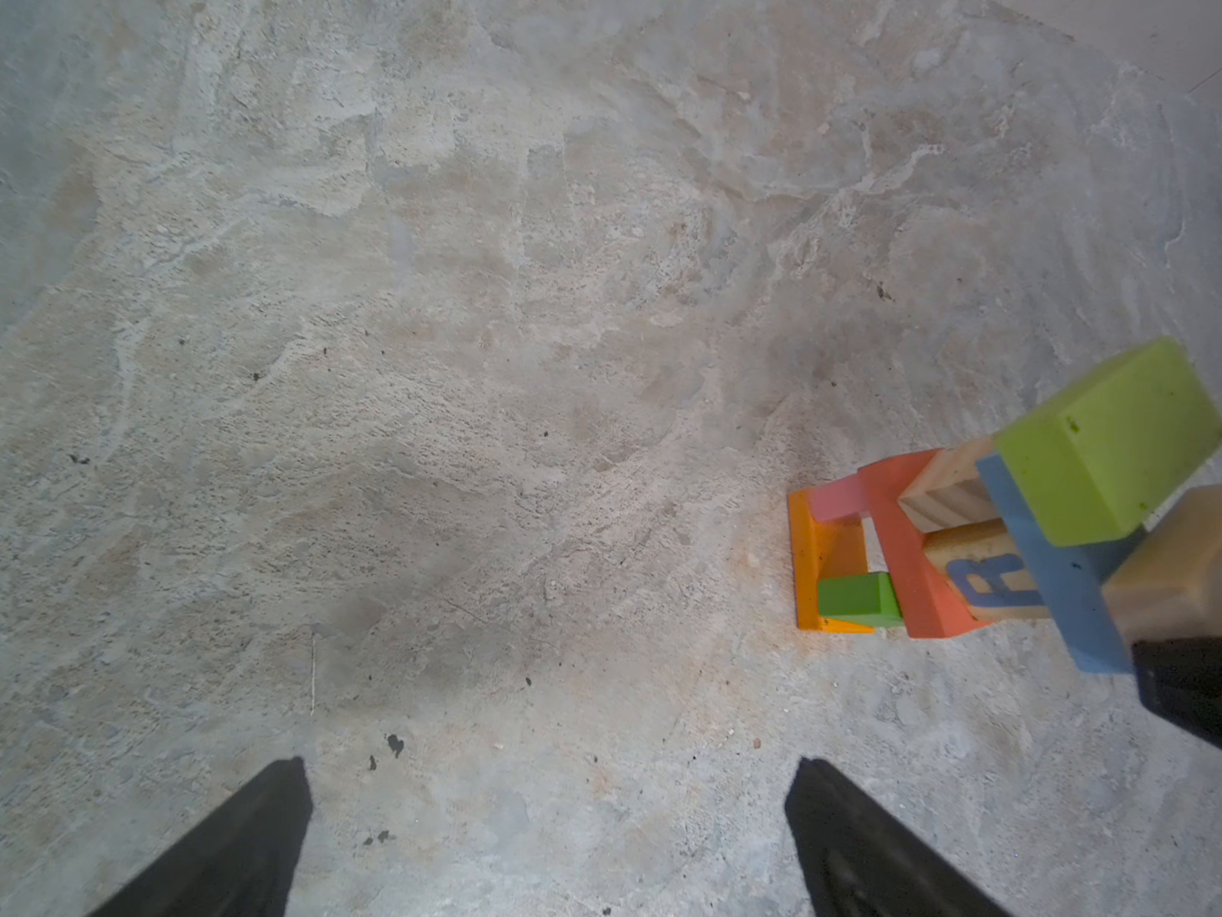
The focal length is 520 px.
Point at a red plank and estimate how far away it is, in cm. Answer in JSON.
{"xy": [906, 550], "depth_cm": 18.1}
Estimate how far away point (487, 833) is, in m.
0.18
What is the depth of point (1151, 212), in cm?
38.8
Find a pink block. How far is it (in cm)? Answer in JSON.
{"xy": [837, 498], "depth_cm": 21.3}
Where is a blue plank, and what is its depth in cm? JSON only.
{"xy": [1058, 590], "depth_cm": 14.1}
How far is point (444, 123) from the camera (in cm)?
23.7
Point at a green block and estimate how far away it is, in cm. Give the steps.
Location: (859, 597)
Edges: (819, 605), (896, 598)
Apparent size = sqrt((896 - 819)^2 + (605 - 598)^2) = 77 px
Actual size ≈ 2.8 cm
Distance from the camera = focal length * actual size / apparent size = 520 * 2.8 / 77 = 18.9 cm
